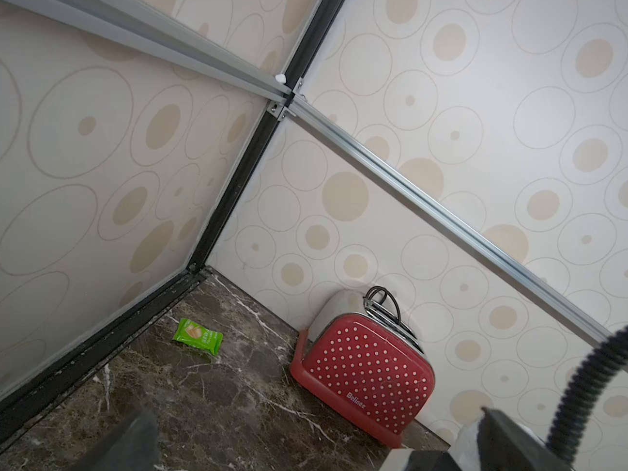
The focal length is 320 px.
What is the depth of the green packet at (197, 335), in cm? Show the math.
True size: about 8.2 cm
Endpoints: (178, 328), (221, 344)
Size in the image = sqrt((221 - 178)^2 + (344 - 328)^2) = 46 px
Distance = focal length * true size / size in the image = 320 * 8.2 / 46 = 57.0 cm
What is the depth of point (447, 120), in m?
0.650
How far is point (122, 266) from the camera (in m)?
0.512
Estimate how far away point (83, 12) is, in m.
0.198
